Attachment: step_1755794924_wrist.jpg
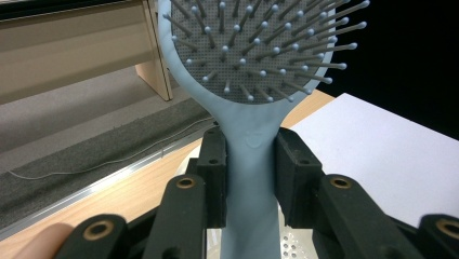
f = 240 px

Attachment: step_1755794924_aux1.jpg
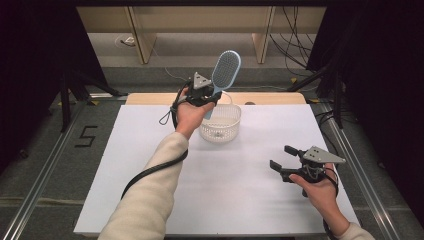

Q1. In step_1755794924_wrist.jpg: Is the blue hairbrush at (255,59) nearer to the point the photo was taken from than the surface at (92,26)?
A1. Yes.

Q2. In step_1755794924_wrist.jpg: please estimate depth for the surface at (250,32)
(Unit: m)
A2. 0.082 m.

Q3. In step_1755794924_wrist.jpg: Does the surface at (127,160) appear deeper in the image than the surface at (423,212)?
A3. Yes.

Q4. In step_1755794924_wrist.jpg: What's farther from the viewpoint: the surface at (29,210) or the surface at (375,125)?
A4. The surface at (29,210).

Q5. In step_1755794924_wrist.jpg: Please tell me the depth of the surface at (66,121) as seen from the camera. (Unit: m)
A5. 1.627 m.

